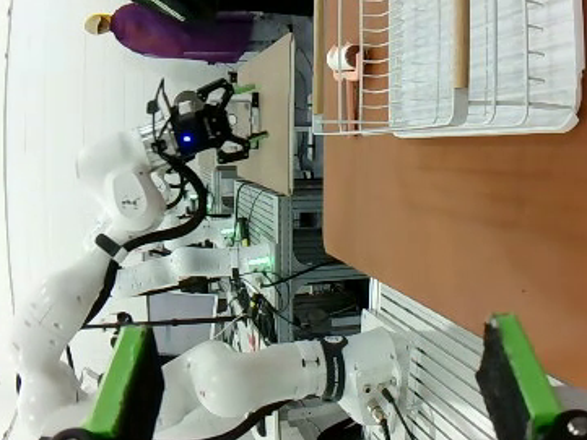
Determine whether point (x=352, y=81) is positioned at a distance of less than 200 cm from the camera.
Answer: Yes
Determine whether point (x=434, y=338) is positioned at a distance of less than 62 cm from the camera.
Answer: No
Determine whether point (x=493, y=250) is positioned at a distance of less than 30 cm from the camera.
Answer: No
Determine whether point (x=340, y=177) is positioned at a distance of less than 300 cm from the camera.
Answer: Yes
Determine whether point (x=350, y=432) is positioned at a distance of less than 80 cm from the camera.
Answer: No
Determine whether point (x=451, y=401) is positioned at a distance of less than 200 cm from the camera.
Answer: Yes
